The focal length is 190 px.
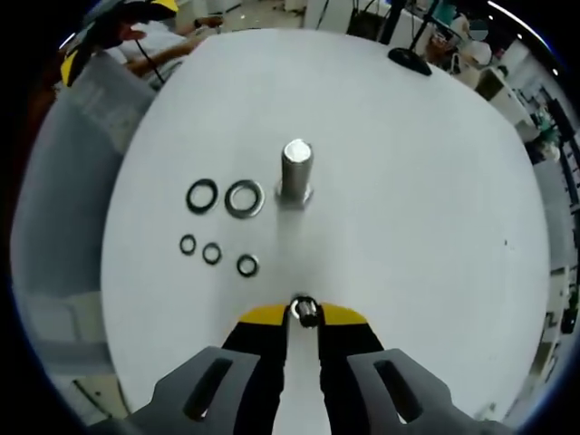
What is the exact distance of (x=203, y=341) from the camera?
0.426 ft

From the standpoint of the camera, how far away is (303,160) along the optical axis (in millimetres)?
101

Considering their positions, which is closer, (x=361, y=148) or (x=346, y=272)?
(x=346, y=272)

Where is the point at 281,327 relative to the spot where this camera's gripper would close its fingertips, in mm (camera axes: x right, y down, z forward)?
(-11, -12, -45)

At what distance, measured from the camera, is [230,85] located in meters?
0.200

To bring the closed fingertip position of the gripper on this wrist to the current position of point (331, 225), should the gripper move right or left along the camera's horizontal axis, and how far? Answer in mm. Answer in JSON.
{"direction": "right", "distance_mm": 25}

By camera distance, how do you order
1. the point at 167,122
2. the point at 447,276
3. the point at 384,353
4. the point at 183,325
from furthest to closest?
the point at 167,122 > the point at 447,276 > the point at 183,325 > the point at 384,353

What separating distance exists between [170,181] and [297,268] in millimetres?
151

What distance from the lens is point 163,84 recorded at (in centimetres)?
20.6

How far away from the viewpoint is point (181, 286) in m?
0.140

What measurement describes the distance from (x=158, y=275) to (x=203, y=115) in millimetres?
183

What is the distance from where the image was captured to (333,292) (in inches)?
5.79

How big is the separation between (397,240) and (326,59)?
291 millimetres

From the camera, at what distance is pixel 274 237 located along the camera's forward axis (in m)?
0.155

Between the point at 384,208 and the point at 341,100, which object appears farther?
the point at 341,100

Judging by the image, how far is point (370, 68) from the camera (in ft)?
0.752

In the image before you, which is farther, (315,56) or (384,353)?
(315,56)

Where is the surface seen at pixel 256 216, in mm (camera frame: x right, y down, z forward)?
(-34, -4, 159)

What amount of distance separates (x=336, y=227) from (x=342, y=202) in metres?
0.023

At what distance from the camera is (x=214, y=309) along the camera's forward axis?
13.8 cm

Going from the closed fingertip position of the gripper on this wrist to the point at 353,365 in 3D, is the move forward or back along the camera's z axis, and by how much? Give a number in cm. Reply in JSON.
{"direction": "back", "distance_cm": 7.1}

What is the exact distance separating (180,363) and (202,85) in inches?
13.46

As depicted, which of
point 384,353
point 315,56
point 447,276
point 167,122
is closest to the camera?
point 384,353

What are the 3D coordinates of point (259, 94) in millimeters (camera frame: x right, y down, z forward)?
(-46, -155, 196)

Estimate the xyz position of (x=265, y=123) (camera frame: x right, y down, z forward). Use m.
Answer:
(-0.033, -0.103, 0.183)

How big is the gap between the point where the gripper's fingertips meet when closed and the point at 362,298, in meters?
0.056

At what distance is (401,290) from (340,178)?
0.387ft
